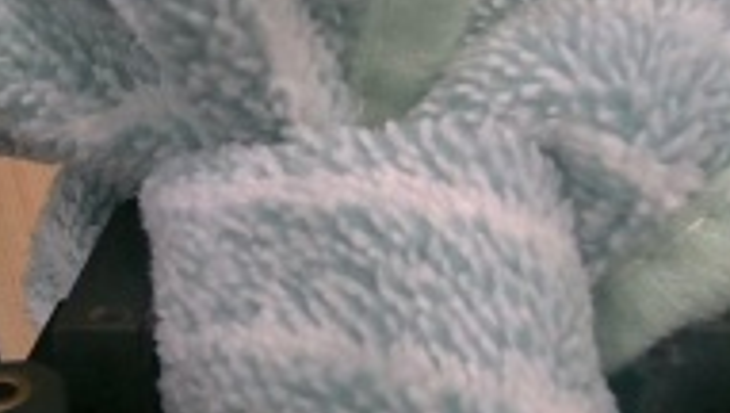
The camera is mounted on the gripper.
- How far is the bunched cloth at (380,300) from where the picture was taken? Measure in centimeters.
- About 6.3 centimeters from the camera.
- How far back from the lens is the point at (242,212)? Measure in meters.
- About 0.067 meters.
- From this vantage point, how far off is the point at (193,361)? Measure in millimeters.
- About 67 millimeters from the camera.
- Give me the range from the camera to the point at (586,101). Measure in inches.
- It's about 2.8 inches away.
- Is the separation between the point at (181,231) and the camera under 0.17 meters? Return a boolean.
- true
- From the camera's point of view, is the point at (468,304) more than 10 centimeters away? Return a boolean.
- false
